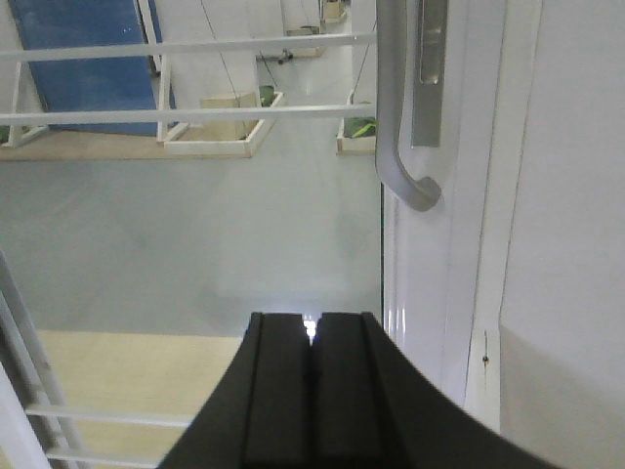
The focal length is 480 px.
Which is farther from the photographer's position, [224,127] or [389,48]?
[224,127]

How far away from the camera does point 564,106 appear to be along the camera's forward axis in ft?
1.503

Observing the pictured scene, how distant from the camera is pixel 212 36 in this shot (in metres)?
0.480

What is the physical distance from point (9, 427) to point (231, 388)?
39.12 inches

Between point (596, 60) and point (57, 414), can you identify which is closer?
point (596, 60)

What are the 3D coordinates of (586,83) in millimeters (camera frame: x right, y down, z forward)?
(246, -121, 443)

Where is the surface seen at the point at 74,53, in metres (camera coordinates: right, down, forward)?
(-0.249, -0.172, 0.509)

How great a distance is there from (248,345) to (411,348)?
544 mm

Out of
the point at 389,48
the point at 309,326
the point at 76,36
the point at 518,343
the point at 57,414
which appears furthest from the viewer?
the point at 57,414

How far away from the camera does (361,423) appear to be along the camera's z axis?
0.080 meters

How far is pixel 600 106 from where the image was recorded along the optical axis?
1.476 feet

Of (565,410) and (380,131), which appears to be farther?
(565,410)

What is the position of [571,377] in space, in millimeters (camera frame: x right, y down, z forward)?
(317, 197, 603)

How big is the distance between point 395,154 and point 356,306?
24.4cm

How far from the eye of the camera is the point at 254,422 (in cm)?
7.9

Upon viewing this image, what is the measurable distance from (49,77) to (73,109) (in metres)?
0.040

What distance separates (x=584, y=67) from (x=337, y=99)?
224mm

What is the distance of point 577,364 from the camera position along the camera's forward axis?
0.593 meters

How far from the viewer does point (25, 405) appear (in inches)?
32.59

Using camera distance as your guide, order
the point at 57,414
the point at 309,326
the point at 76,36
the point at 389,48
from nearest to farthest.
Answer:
the point at 309,326 → the point at 389,48 → the point at 76,36 → the point at 57,414

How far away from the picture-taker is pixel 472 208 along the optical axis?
1.707ft

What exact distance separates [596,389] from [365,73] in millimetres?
481

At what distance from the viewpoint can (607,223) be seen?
505mm
